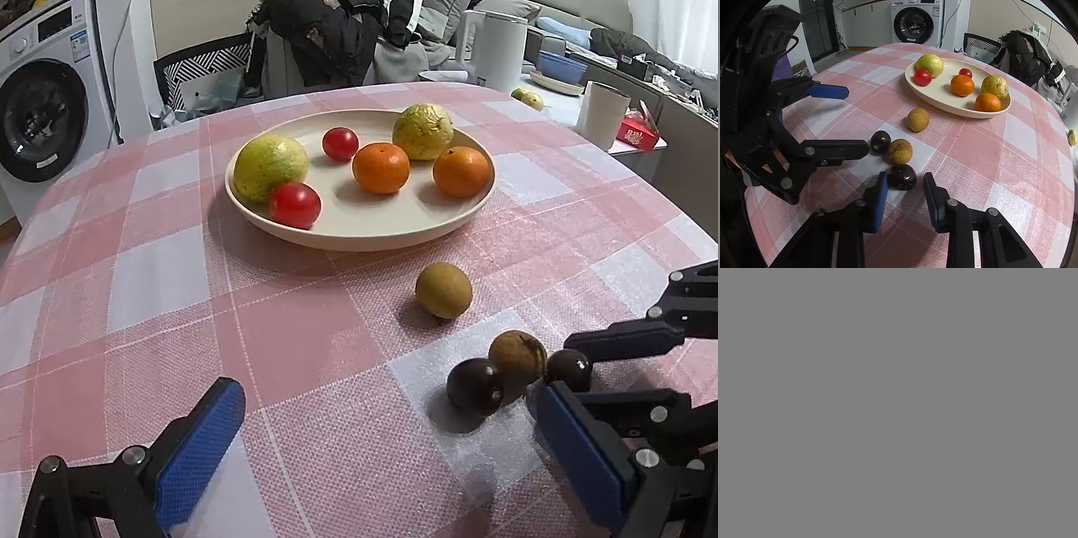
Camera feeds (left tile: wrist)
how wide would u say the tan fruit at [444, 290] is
About 1.1 inches.
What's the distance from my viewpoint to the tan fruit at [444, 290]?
Close to 6.4 inches.
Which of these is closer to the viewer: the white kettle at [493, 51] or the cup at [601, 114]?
Looks like the cup.
